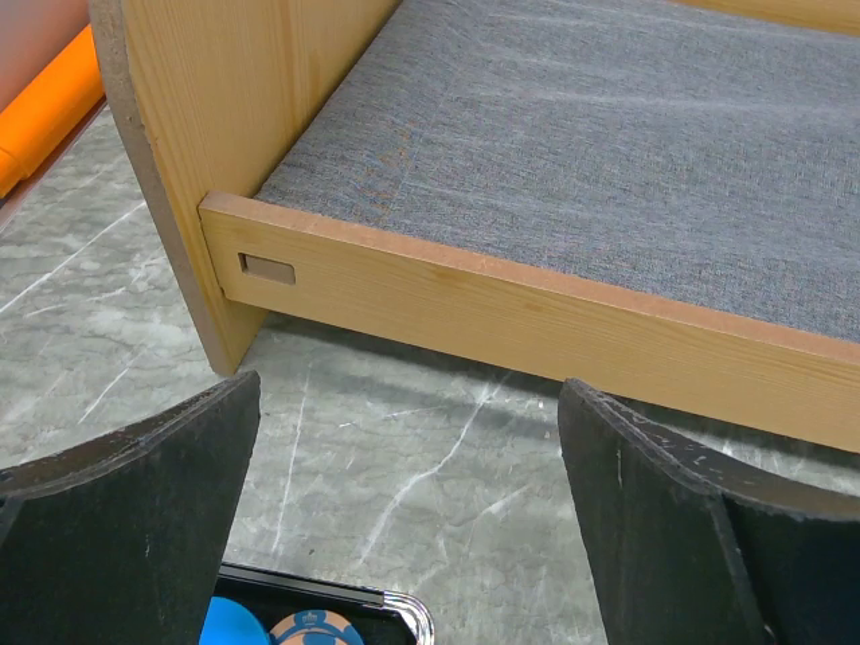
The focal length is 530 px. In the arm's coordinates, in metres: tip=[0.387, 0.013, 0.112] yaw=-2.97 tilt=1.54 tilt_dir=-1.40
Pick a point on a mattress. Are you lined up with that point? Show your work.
Mattress: pixel (652, 147)
Spot straight below the gripper: (389, 504)
Error right in the image ~ 0.124 m
Error up in the image ~ 0.167 m
Image right, in the arm's axes = (cos(yaw), sin(yaw)) = (cos(-2.97), sin(-2.97)) = (-0.985, -0.171)
Image up, in the arm's axes = (-sin(yaw), cos(yaw)) = (0.171, -0.985)
Move = error right * image right + error up * image up = 0.124 * (-0.985, -0.171) + 0.167 * (0.171, -0.985) = (-0.094, -0.186) m
Goal = tip + move = (0.387, 0.013) + (-0.094, -0.186) = (0.293, -0.173) m
Distance to move = sqrt((-0.094)**2 + (-0.186)**2) = 0.208 m
Lined up (within 0.02 m)? 0.208 >= 0.02, so no
